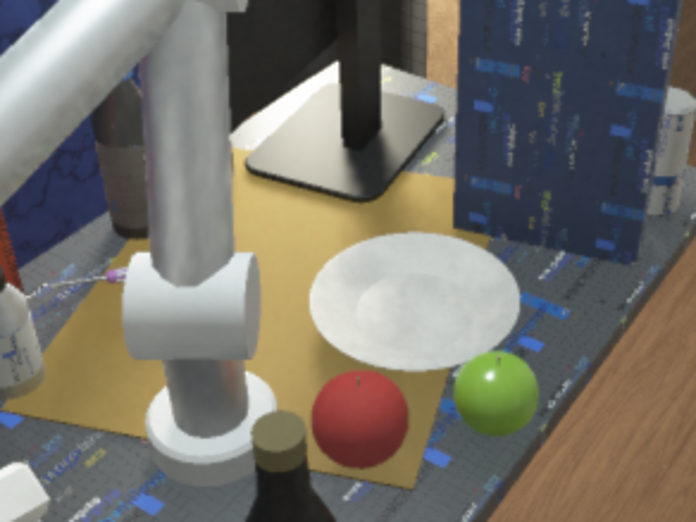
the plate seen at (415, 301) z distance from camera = 102 cm
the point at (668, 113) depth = 104 cm
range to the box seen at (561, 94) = 97 cm
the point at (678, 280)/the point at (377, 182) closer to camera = the point at (377, 182)
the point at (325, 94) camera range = 132 cm
